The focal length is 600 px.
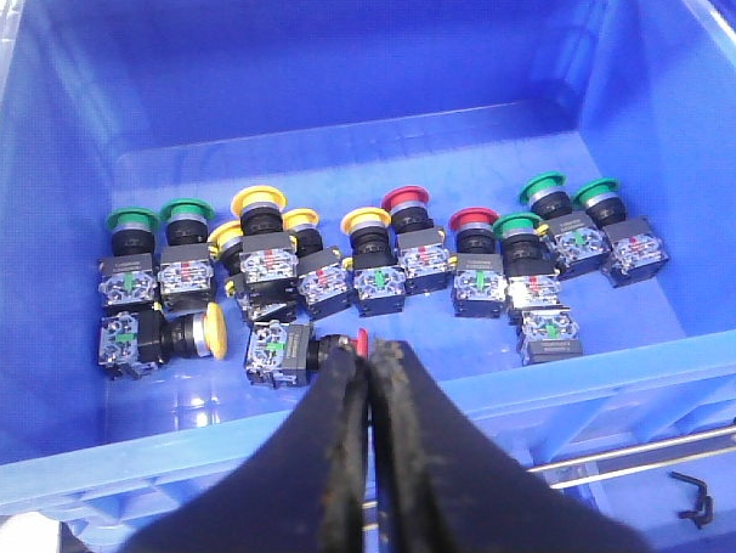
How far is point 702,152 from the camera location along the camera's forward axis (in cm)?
37.8

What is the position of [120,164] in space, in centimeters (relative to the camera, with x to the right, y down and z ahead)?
(-20.2, -9.1, 48.7)

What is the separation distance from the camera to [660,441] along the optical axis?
0.377 metres

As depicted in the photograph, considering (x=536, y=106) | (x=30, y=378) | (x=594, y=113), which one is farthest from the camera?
(x=536, y=106)

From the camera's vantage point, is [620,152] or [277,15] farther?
[620,152]

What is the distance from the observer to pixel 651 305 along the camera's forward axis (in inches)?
17.19

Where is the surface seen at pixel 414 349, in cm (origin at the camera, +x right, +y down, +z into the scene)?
(3.3, 5.1, 42.1)

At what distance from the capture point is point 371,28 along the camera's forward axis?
43.8 centimetres

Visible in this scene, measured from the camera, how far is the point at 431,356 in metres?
0.418

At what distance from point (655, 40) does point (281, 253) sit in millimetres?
291

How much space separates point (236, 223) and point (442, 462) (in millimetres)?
369

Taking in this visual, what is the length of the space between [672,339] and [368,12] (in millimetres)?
315

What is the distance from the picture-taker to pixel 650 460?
387 mm

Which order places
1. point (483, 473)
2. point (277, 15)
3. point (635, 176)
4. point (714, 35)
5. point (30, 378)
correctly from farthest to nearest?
point (635, 176) → point (277, 15) → point (714, 35) → point (30, 378) → point (483, 473)

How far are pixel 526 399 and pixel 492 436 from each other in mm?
83

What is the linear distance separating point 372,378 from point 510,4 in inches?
16.45

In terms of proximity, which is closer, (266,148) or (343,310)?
(343,310)

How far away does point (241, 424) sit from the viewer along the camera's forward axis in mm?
232

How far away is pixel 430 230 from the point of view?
1.434 feet

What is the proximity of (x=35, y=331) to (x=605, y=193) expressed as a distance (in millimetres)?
387

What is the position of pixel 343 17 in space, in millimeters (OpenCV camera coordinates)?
(-18, -187, 426)

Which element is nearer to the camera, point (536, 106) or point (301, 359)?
point (301, 359)

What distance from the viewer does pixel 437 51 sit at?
471 mm
